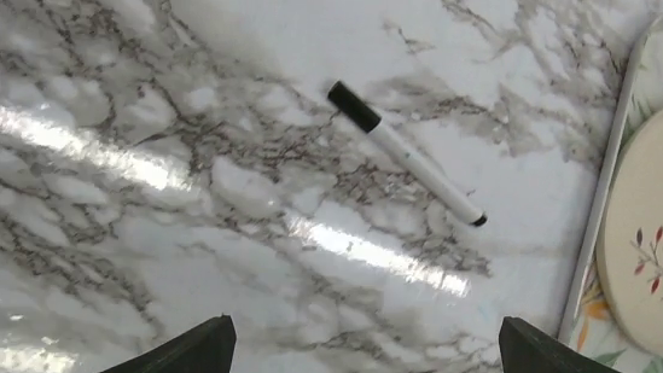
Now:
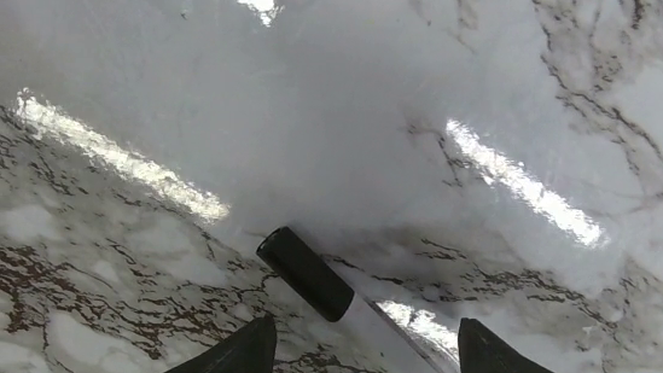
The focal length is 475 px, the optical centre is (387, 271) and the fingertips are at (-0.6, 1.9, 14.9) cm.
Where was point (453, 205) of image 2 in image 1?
[414, 64]
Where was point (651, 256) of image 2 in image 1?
[509, 82]
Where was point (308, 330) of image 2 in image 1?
[358, 148]
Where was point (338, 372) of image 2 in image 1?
[379, 176]
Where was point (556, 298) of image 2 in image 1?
[475, 112]
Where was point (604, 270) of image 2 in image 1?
[491, 93]
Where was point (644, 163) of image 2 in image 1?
[488, 34]
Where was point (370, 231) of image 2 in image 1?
[378, 82]
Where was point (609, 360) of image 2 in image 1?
[511, 148]
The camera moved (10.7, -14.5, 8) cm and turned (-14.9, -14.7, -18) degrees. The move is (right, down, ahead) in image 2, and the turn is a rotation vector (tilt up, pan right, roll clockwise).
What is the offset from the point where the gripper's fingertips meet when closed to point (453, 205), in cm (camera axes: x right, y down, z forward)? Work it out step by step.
Match in image 1: (414, 64)
Lens distortion: small
With the camera's turn undone = (414, 64) rotated by (14.9, 14.7, 18) degrees = (659, -82)
Shift in y = -82 - 205 = -287 px
Pixels from centre = -82 - 271 = -353 px
Depth = (focal length * move down - pixels from centre * move ahead) / shift = (475 * (-14.5) - (-353) * 8) / (-287) = (-6887.5 - (-2824)) / (-287) = -4063.5 / (-287) = 14.2 cm
Right of the camera = (x - centre x) * depth / focal length = (453 - 387) * 14.2 / 475 = 2.0 cm
Down from the camera = (y - centre y) * depth / focal length = (205 - 271) * 14.2 / 475 = -2.0 cm
Offset = (right, down, depth) - fingertips = (2.0, -2.0, 14.2) - (-0.6, 1.9, 14.9) = (2.6, -3.9, -0.7) cm
Would the fingertips close on that exact spot? no
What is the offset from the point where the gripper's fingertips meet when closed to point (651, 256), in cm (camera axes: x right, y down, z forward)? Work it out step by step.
Match in image 1: (509, 82)
Lens distortion: small
With the camera's turn undone = (509, 82) rotated by (14.9, 14.7, 18) degrees = (778, -33)
Shift in y = -33 - 256 = -289 px
Pixels from centre = -33 - 271 = -304 px
Depth = (focal length * move down - pixels from centre * move ahead) / shift = (475 * (-14.5) - (-304) * 8) / (-289) = (-6887.5 - (-2432)) / (-289) = -4455.5 / (-289) = 15.4 cm
Right of the camera = (x - centre x) * depth / focal length = (651 - 387) * 15.4 / 475 = 8.6 cm
Down from the camera = (y - centre y) * depth / focal length = (256 - 271) * 15.4 / 475 = -0.5 cm
Offset = (right, down, depth) - fingertips = (8.6, -0.5, 15.4) - (-0.6, 1.9, 14.9) = (9.2, -2.4, 0.5) cm
Would the fingertips close on that exact spot? no
